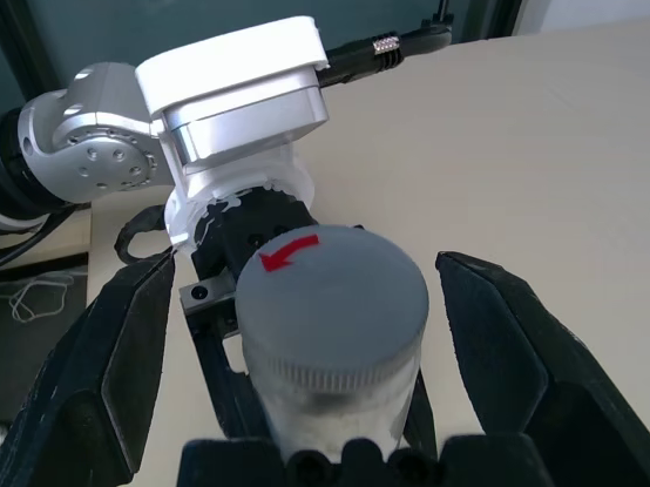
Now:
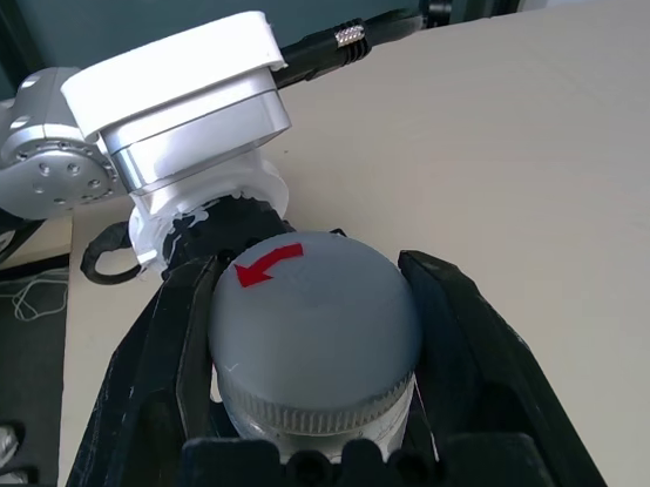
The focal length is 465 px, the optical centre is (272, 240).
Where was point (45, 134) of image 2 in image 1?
[96, 121]
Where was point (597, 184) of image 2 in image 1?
[589, 195]
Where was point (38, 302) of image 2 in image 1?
[35, 303]
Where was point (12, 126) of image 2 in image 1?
[65, 112]
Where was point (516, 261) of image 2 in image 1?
[513, 264]
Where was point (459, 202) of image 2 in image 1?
[459, 208]
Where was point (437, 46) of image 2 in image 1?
[437, 63]
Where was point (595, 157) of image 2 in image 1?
[587, 171]
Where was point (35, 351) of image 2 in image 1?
[31, 352]
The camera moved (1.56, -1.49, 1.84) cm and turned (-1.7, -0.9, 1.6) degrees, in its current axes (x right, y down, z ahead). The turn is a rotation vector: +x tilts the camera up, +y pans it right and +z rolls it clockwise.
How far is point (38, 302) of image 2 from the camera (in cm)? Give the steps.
In image 1: (35, 303)
Lens distortion: small
Corrected for the turn = (35, 303) rotated by (1.7, 0.9, -1.6) degrees = (47, 295)
Disparity in x = 47 - 38 = 9 px, too small to triangulate
Estimated depth ≈ 120.3 cm
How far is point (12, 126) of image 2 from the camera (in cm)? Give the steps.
In image 1: (65, 112)
Lens distortion: small
Corrected for the turn = (65, 112) rotated by (1.7, 0.9, -1.6) degrees = (68, 104)
Disparity in x = 68 - 12 = 56 px
Pixels from centre = 68 - 272 = -204 px
Depth = (focal length * move right - pixels from centre * move ahead) / disparity = (465 * 1.56 - (-204) * 1.84) / 56 = (725.4 - (-375.36)) / 56 = 1100.76 / 56 = 19.7 cm
